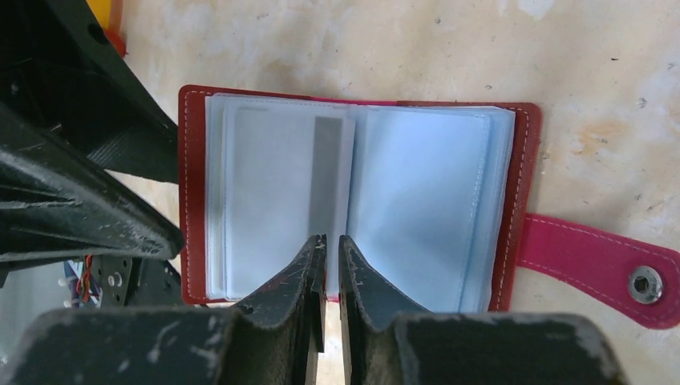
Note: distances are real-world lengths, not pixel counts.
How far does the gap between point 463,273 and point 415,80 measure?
0.276 ft

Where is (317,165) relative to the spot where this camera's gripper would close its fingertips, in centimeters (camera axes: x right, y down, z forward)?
(-0.6, -3.4, 1.3)

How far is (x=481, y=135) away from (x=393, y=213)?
4.8cm

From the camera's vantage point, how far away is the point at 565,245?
0.408ft

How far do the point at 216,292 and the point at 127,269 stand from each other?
0.188 metres

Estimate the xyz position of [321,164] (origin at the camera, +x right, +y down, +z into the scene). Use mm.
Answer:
(-9, -14, 162)

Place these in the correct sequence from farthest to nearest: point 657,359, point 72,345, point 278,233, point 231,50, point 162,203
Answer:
point 162,203 → point 231,50 → point 278,233 → point 657,359 → point 72,345

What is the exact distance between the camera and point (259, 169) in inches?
6.19

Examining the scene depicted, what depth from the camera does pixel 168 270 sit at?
0.283m

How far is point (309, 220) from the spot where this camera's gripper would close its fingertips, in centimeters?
2.0

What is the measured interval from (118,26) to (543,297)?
1.175 ft

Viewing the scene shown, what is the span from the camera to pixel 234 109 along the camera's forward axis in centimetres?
15.0

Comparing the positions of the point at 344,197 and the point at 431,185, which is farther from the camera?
the point at 344,197

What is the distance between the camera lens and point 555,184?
0.413ft

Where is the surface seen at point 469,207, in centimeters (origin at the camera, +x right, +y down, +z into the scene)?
(4.9, 0.5, 13.3)

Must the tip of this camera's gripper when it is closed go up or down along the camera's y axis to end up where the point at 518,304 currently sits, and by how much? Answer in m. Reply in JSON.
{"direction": "down", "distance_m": 0.023}

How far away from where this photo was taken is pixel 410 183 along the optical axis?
0.482ft

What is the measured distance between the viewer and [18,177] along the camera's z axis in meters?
0.106

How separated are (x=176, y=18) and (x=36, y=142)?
17.7 cm

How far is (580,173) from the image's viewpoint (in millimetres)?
121

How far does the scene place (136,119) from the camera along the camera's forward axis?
15.1 cm

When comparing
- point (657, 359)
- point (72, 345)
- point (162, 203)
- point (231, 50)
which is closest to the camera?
point (72, 345)

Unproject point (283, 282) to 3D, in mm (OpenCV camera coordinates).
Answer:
(-15, 23, 92)

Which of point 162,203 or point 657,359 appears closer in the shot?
point 657,359

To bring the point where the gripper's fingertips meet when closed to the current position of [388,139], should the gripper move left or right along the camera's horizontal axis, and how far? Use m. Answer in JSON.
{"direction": "right", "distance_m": 0.025}

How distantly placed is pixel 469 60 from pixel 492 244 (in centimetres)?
7.3

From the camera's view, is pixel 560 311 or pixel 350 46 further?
pixel 350 46
